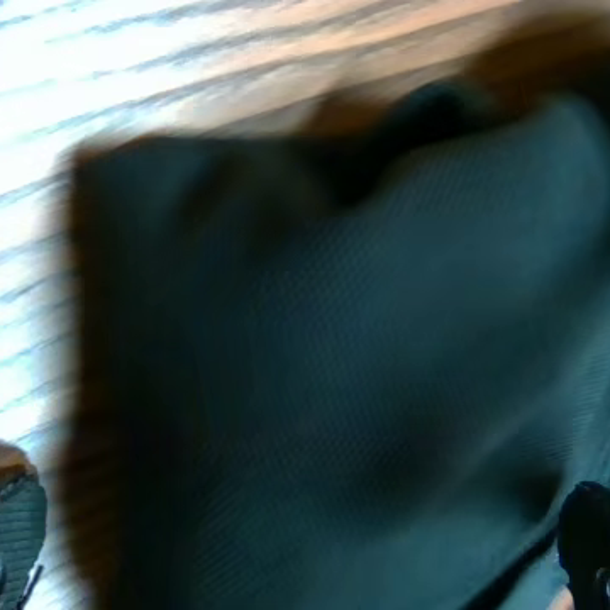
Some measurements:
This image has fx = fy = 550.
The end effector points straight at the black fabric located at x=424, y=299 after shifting 0.024 m right and 0.026 m up.
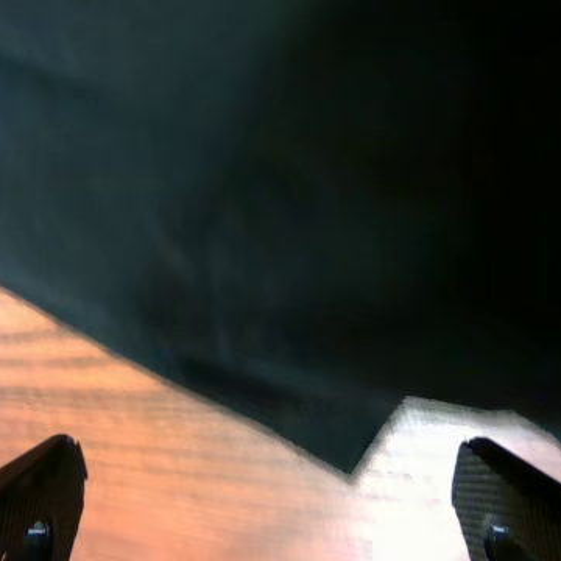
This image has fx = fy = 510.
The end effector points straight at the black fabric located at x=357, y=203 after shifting 0.019 m right and 0.041 m up.
